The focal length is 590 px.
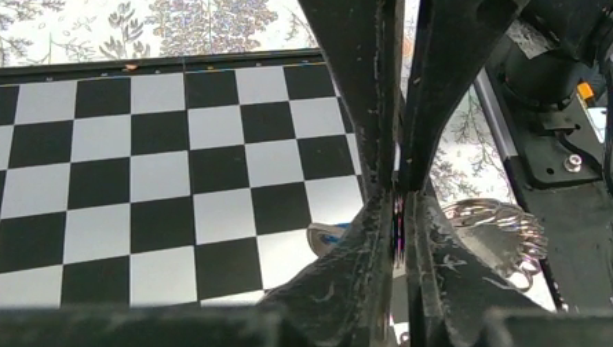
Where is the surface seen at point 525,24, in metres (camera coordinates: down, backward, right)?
(-0.110, -0.409, 0.160)

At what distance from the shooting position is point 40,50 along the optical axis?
19.23 inches

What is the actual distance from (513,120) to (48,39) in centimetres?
37.0

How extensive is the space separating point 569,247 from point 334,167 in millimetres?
177

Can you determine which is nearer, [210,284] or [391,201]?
[391,201]

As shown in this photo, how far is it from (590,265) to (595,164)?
0.282 ft

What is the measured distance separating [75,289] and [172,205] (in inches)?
2.77

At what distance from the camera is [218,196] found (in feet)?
1.30

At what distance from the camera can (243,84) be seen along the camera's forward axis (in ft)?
1.48

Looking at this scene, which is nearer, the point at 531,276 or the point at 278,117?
the point at 531,276

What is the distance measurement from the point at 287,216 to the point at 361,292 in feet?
1.00

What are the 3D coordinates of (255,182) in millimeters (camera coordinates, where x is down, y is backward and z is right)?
(5, -403, -32)

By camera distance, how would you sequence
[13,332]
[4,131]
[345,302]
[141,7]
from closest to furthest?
[13,332] → [345,302] → [4,131] → [141,7]

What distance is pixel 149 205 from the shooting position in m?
0.39

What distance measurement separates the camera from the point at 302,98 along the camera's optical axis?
17.49 inches

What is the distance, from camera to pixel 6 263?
370 mm

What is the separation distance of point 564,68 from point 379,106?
0.36 metres

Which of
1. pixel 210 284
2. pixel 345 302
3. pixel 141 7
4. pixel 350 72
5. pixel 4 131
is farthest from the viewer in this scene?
pixel 141 7

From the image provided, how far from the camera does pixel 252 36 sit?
50.8 centimetres

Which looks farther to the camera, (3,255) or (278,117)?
(278,117)

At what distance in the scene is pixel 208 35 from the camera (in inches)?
19.94

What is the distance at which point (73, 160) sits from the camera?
1.341 feet

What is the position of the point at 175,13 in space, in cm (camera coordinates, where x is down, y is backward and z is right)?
(-13.6, -51.7, -10.8)
